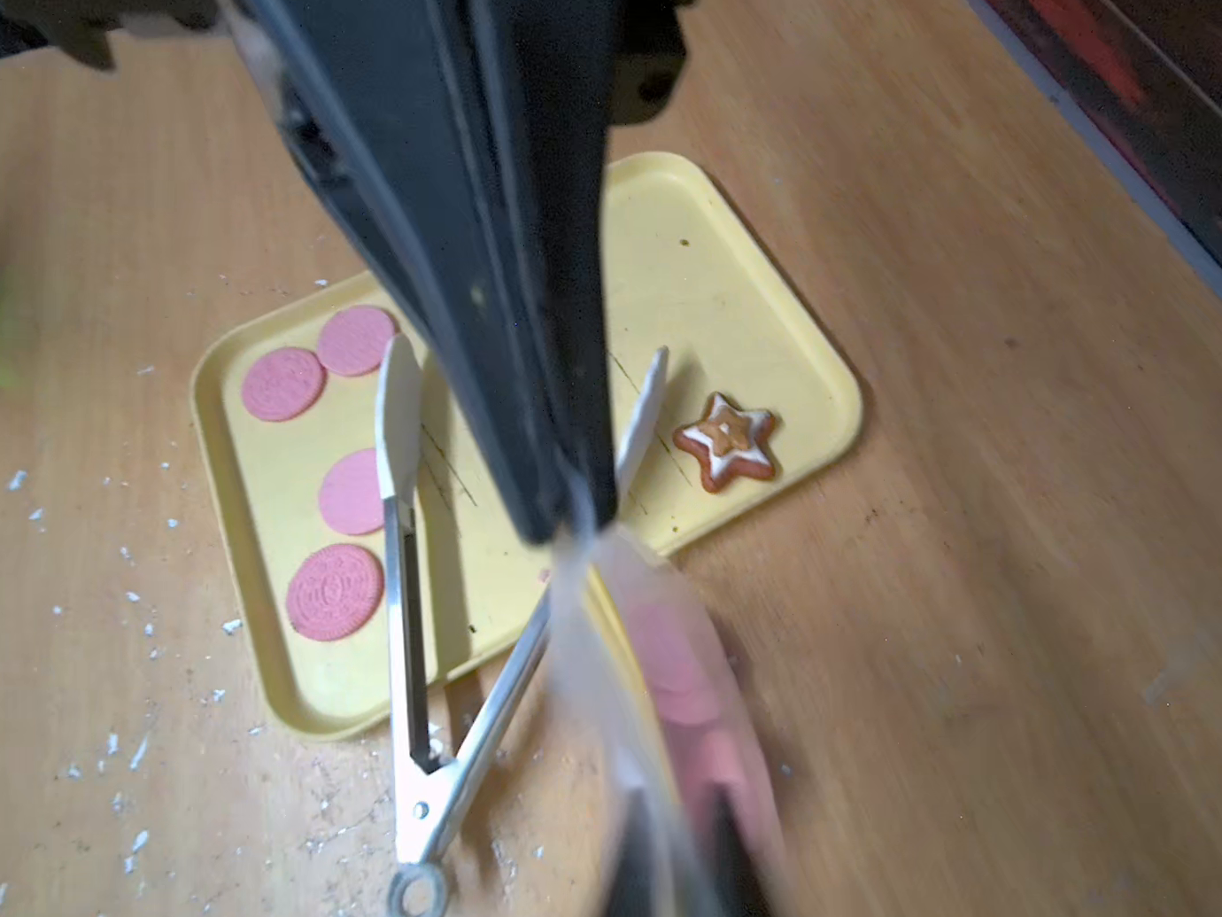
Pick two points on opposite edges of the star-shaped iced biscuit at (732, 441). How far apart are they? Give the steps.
True size ≈ 4.5 cm
Edges: (707, 403), (757, 479)
Size in pixels = √((757 − 707)² + (479 − 403)²) = 91 px
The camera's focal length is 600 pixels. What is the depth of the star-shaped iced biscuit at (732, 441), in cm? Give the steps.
Distance from the camera = focal length × true size / size in pixels = 600 × 4.5 / 91 = 29.7 cm
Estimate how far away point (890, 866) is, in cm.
23.6
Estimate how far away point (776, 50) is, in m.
0.42
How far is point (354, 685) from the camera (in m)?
0.27
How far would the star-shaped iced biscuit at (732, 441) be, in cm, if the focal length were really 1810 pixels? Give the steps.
Distance from the camera = focal length × true size / size in pixels = 1810 × 4.5 / 91 = 89.5 cm
